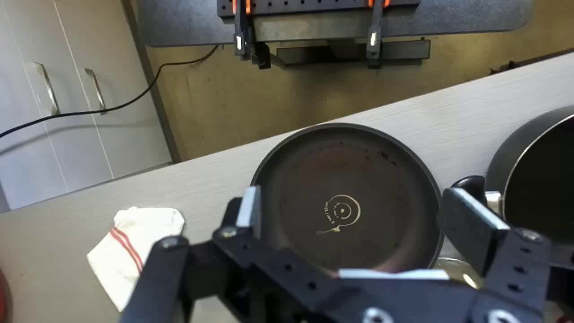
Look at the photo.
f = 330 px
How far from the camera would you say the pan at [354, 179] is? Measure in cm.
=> 56.1cm
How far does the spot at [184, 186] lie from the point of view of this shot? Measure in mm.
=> 641mm
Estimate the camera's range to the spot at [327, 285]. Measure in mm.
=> 83mm
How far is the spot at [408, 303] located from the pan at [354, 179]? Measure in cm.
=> 48.2cm
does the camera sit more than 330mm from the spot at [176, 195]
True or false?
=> True
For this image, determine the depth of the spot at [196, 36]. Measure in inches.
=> 22.1in
